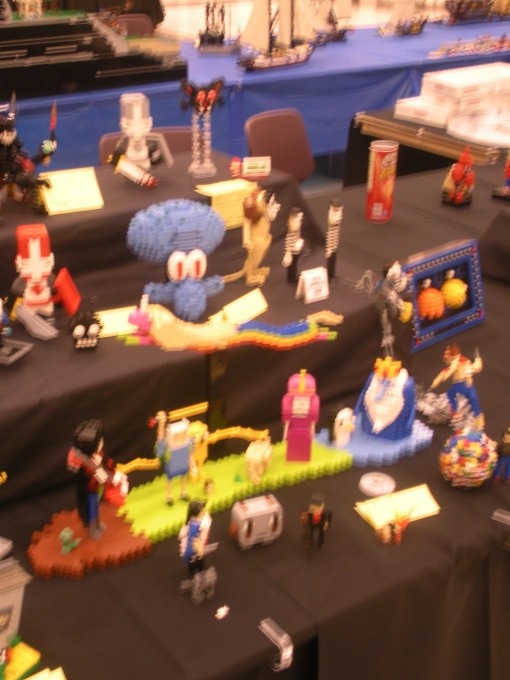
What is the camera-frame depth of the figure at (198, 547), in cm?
124.6
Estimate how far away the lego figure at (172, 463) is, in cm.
140.6
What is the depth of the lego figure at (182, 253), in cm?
166.5
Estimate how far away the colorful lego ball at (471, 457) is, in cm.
151.4
